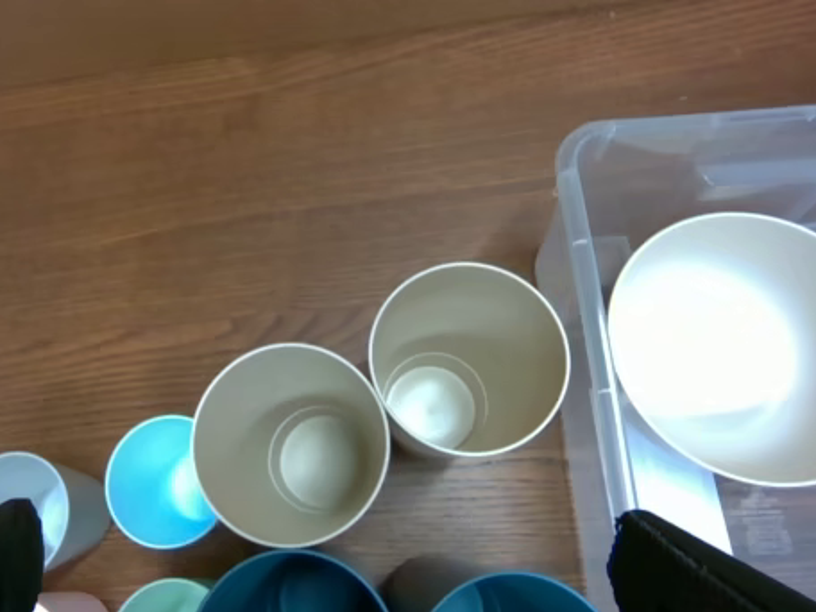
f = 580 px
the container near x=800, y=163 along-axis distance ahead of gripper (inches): 11.2
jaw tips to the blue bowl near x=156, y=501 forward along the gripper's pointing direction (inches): 8.4
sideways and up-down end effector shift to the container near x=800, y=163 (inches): 11.2 right; 0.2 up
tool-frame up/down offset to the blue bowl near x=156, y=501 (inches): 7.7 down
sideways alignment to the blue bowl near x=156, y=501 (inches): 4.4 left
